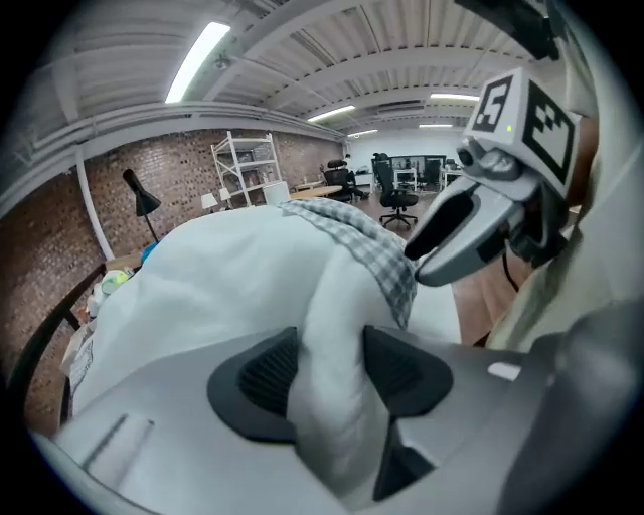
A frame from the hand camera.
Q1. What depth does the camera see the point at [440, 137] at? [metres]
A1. 3.885 metres

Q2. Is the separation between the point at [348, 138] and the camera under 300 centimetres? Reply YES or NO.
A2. NO

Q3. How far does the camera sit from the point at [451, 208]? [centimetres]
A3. 13.6 centimetres

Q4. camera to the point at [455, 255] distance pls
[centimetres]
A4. 10.2 centimetres

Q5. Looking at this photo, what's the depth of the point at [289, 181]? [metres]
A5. 3.872 metres

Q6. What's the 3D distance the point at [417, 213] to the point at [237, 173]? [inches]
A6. 129.8 inches

